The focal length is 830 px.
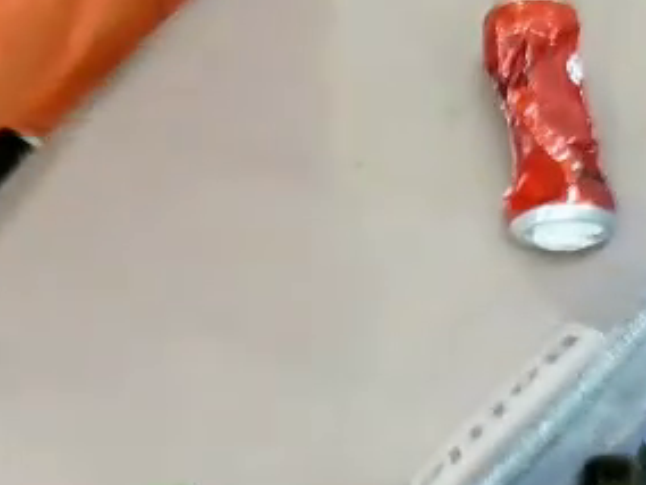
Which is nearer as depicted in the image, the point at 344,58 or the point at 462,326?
the point at 462,326

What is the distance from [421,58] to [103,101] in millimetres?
201

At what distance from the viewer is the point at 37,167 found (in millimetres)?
505

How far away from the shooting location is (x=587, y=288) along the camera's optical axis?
39.5cm

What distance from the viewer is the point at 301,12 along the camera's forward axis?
48.9cm

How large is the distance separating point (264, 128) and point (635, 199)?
8.23 inches

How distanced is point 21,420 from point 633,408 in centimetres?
33.8

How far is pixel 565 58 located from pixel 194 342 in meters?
0.245

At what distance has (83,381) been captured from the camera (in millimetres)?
453

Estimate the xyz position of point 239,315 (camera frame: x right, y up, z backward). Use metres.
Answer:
(-0.045, -0.039, -0.439)

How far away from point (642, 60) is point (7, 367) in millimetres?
407

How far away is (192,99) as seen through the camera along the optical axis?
48.9 centimetres

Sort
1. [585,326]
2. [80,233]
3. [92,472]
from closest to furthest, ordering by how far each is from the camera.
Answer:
1. [585,326]
2. [92,472]
3. [80,233]

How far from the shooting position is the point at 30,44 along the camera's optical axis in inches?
15.55

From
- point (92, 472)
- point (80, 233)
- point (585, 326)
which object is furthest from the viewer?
point (80, 233)

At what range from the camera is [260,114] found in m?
0.474

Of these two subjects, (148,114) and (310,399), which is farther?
(148,114)

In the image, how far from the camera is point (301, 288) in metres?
0.435

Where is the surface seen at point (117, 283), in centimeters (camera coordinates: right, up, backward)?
(-11.9, -2.3, -46.5)

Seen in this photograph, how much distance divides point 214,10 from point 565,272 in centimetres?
27.0

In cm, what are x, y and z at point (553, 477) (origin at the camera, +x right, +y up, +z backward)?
(10.8, -11.0, -36.8)

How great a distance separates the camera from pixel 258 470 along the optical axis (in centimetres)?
41.2

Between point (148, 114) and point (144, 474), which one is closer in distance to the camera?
point (144, 474)
